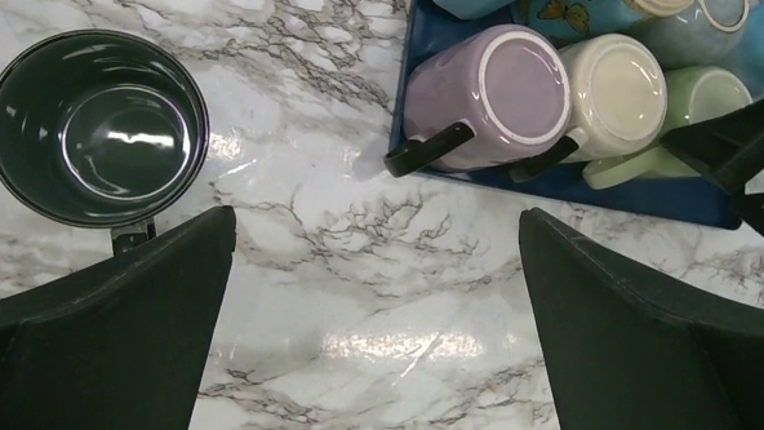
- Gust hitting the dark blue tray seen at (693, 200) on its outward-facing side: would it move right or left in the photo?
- Left
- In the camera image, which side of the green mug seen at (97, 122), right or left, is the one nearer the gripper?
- Right
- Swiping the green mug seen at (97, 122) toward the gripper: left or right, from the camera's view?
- Right
